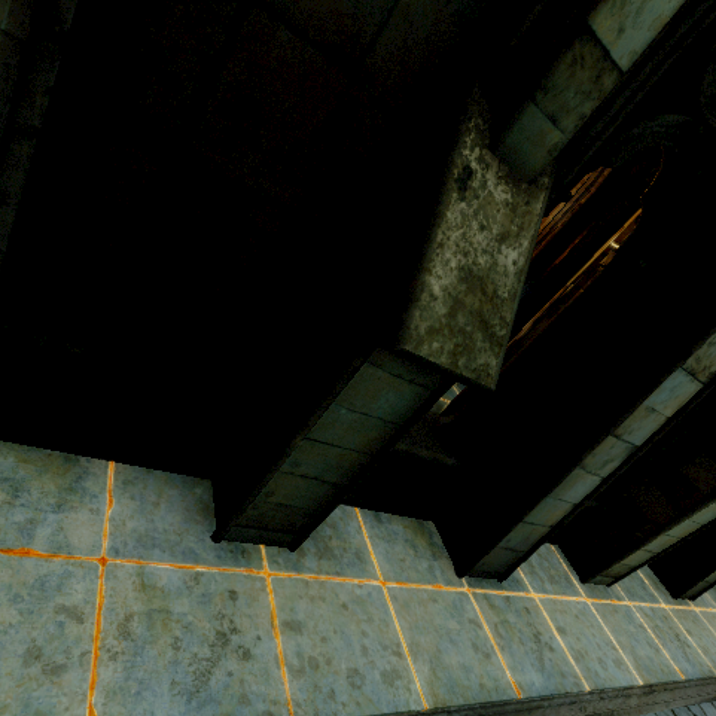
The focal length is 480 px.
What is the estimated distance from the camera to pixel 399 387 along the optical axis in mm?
2799

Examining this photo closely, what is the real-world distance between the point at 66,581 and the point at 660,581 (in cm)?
859

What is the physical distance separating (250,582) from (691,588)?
24.4 ft

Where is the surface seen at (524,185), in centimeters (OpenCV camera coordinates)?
(88, -91, 272)

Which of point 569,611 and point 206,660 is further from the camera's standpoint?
point 569,611

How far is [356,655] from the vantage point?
3187 millimetres

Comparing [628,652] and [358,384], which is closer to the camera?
[358,384]

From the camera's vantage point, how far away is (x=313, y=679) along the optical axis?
2.85 metres

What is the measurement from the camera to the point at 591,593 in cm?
600

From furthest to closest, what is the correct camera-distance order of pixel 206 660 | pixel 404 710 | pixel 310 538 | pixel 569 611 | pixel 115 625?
pixel 569 611, pixel 310 538, pixel 404 710, pixel 206 660, pixel 115 625

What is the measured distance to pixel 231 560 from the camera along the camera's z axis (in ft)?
10.4

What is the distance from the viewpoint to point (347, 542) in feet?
13.1

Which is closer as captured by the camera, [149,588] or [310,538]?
[149,588]

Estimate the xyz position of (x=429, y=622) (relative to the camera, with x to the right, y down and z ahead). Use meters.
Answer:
(0.59, 2.22, 3.87)

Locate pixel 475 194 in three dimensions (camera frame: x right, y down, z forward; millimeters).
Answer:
(575, -806, 2507)

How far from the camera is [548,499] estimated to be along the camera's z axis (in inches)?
172

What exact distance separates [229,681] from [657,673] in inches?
212

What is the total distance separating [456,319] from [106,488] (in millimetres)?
2463

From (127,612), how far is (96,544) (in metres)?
0.46

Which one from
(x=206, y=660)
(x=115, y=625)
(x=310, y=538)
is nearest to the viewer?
(x=115, y=625)

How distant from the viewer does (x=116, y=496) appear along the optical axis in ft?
9.82

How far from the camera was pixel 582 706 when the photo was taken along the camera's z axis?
4.56 meters

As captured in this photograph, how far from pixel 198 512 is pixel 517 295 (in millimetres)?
2559
